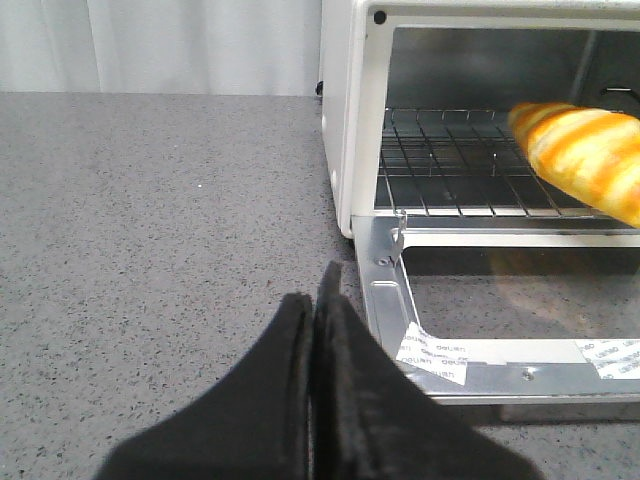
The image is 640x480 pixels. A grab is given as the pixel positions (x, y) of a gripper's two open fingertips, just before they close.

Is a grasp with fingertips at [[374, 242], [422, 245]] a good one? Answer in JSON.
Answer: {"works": true}

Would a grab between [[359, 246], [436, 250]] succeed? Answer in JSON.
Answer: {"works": true}

